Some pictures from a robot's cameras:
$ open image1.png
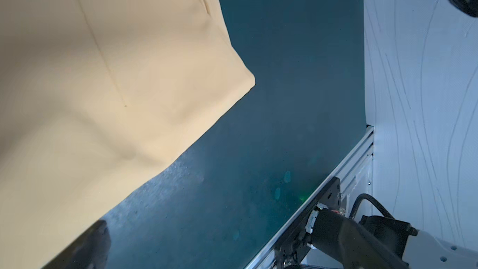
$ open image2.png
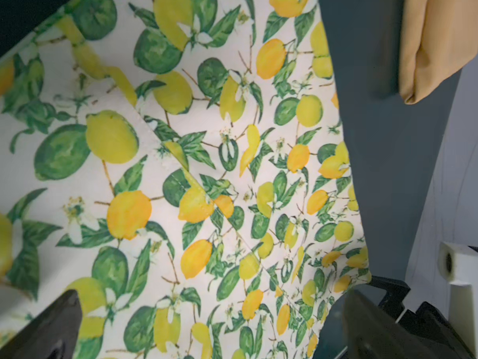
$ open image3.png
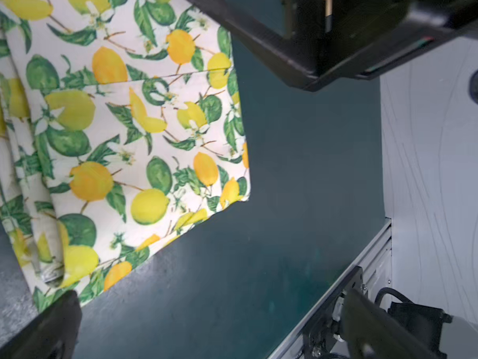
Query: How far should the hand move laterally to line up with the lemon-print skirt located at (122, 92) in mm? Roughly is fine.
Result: left 53
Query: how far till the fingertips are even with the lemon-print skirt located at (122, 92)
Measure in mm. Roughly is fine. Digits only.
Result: 105
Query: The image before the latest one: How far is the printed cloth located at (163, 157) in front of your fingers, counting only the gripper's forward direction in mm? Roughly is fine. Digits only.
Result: 57
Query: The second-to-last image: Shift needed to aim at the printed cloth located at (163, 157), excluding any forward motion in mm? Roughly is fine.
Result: left 22 / up 29
